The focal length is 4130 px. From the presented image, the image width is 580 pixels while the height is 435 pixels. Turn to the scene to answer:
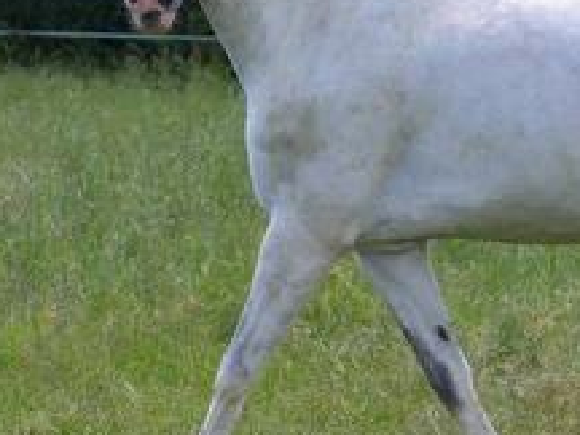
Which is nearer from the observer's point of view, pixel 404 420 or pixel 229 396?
pixel 229 396

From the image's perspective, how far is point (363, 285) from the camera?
52.3 ft

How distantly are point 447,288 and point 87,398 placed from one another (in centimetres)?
323

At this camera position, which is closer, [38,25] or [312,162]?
[312,162]

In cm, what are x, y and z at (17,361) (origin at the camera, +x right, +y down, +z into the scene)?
(-94, 50, 1433)

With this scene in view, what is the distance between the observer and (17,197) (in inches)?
745

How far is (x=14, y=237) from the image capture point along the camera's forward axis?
1731 centimetres

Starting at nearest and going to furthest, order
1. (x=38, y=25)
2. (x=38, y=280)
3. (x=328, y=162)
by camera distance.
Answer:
(x=328, y=162) < (x=38, y=280) < (x=38, y=25)

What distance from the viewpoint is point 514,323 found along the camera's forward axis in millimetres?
14782

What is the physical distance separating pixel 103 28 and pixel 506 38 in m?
31.6

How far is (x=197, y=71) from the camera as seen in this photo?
33637 mm

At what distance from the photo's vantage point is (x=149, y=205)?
18.6m

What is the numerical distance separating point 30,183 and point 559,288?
4.06 metres

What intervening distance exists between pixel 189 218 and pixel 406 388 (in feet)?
15.8

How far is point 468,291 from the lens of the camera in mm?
16379

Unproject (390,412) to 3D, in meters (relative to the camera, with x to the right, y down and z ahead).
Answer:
(0.32, 0.62, 13.12)

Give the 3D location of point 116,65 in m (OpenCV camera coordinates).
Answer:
(-1.60, -1.40, 38.14)

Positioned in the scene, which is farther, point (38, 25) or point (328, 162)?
point (38, 25)

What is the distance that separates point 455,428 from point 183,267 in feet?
14.3

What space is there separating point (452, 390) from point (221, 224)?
725 cm

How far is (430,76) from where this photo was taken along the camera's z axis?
426 inches

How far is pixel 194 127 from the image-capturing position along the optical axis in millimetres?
24942

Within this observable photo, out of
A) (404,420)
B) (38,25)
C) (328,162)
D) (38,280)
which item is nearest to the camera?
(328,162)
